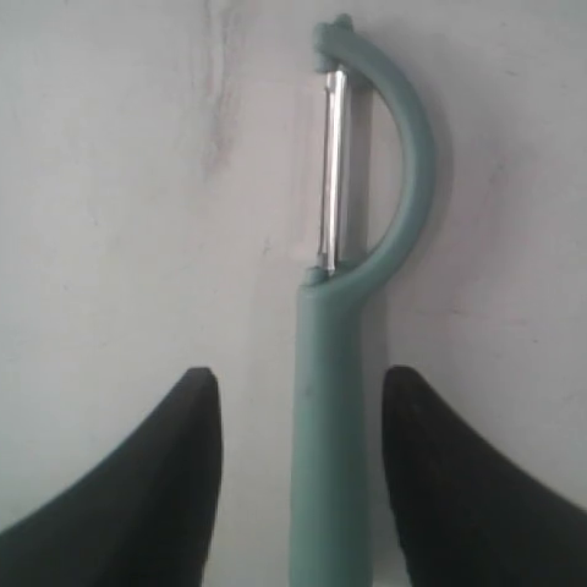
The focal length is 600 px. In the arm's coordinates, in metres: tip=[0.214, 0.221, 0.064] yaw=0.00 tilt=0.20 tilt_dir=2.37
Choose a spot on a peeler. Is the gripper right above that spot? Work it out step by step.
Peeler: pixel (328, 522)
Going straight down, the gripper lands at: (320, 357)
Error right in the image ≈ 0.004 m
Error up in the image ≈ -0.044 m
Image right, in the arm's axes = (cos(yaw), sin(yaw)) = (cos(0.00), sin(0.00)) = (1.000, 0.000)
Image up, in the arm's axes = (-sin(yaw), cos(yaw)) = (0.000, 1.000)
Move = error right × image right + error up × image up = 0.004 × (1.000, 0.000) + (-0.044) × (0.000, 1.000) = (0.004, -0.044) m
Target = tip + move = (0.214, 0.221) + (0.004, -0.044) = (0.218, 0.177) m
Length of the move = √(0.004² + (-0.044)²) = 0.044 m
Lined up (within 0.02 m)? 0.044 ≥ 0.02, so no
